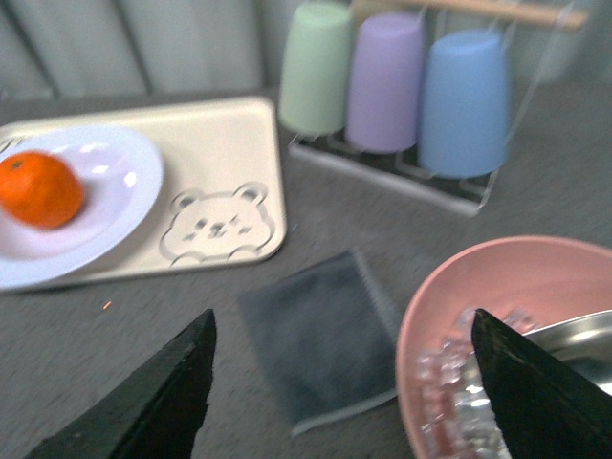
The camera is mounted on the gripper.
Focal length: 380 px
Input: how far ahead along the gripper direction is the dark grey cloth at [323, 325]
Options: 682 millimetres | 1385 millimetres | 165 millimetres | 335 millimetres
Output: 165 millimetres
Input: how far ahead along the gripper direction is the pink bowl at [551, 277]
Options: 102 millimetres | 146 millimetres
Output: 146 millimetres
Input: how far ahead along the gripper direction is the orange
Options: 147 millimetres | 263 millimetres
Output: 263 millimetres
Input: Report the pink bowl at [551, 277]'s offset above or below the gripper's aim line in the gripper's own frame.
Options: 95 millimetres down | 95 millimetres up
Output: 95 millimetres down
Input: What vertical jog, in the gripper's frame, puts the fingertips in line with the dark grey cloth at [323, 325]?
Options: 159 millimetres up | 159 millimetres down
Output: 159 millimetres down
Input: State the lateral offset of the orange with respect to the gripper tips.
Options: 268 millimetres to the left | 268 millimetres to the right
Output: 268 millimetres to the left
